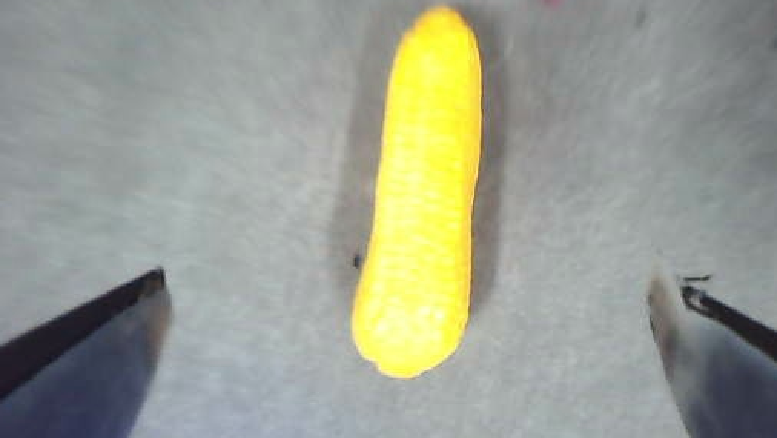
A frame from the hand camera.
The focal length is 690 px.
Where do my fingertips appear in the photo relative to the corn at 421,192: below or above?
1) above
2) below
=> 2
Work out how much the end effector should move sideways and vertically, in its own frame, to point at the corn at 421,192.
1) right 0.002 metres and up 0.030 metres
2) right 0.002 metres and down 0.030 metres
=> 2
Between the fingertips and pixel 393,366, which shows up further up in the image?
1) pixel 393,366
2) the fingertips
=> 2
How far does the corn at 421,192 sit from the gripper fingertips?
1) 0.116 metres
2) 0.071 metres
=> 1
